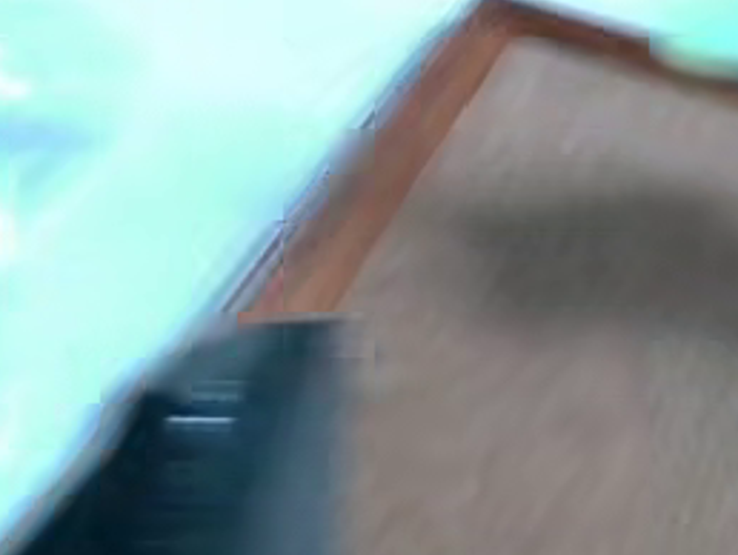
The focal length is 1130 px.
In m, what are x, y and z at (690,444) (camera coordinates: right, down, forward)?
(0.073, 0.038, 0.249)

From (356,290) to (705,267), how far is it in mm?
91

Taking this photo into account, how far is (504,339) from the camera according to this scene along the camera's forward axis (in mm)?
270

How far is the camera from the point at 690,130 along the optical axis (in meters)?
0.33

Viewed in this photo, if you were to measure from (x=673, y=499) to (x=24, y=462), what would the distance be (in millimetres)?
141

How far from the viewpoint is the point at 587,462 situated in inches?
9.67

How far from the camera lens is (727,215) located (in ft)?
0.99

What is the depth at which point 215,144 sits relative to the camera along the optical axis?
1.077ft

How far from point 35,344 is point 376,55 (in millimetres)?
148

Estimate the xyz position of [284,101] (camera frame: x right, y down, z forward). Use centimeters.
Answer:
(-2.5, -5.3, 34.4)

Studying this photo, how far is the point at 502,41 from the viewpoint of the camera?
35.9 centimetres

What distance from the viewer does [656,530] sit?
0.766 ft

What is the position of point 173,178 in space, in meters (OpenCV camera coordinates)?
(-0.053, -0.027, 0.317)

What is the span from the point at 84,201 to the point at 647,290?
5.95 inches

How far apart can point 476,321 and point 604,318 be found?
1.26 inches

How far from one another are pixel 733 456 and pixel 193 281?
138mm

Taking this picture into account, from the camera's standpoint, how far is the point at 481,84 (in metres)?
0.34

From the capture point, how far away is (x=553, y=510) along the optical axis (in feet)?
0.78
